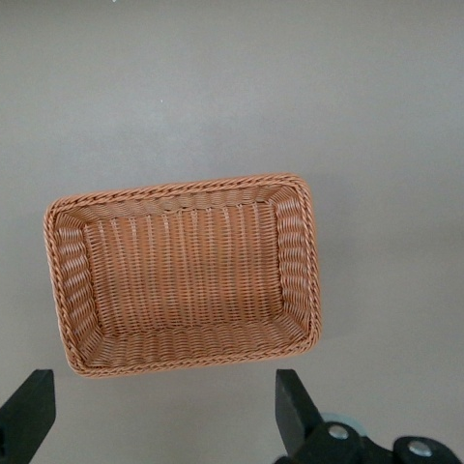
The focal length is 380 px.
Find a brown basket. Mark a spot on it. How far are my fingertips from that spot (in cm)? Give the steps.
Where the fingertips would meet: at (166, 377), depth: about 16.4 cm
Brown basket: at (174, 275), depth: about 54.0 cm
Forward = object depth - fingertip depth = 54.0 - 16.4 = 37.6 cm
Right of the fingertips: about -1.1 cm
Down from the fingertips: about -0.5 cm
Straight-line distance = sqrt(forward^2 + right^2 + down^2) = sqrt(37.6^2 + (-1.1)^2 + (-0.5)^2) = 37.6 cm
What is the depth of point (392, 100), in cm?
52.5
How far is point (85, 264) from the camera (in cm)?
52.9
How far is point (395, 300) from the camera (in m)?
0.559
